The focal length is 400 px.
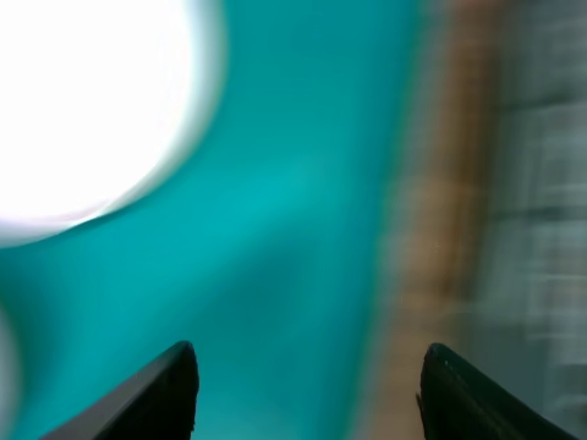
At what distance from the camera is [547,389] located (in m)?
0.223

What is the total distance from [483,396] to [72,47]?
25.6 centimetres

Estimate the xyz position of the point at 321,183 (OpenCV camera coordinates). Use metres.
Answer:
(0.016, -0.021, 0.229)

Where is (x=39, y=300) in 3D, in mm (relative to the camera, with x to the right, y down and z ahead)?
(-142, 45, 226)

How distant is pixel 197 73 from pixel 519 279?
8.67 inches

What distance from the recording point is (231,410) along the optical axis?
0.225 metres

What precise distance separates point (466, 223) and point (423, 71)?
0.305 feet

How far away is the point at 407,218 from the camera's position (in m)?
0.228

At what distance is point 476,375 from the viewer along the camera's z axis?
74 mm

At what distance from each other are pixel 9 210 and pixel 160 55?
0.119 m

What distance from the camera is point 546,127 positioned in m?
0.227

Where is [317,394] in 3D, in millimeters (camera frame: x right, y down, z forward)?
(14, 99, 224)

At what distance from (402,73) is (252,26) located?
0.302 feet

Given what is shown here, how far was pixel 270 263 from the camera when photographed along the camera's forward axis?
227 mm

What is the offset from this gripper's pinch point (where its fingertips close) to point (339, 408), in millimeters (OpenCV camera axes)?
(23, 73, 129)

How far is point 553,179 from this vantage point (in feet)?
0.742

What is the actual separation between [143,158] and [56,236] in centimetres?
6.7

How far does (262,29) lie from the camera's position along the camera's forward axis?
0.758 feet

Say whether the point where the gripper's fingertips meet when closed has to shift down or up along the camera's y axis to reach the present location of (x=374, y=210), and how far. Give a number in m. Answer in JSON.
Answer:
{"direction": "up", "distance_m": 0.040}

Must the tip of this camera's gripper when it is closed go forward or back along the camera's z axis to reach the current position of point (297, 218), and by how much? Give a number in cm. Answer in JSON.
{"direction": "forward", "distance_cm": 13.4}

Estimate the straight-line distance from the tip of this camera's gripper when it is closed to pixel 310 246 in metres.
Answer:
0.135

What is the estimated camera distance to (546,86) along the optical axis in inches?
8.96
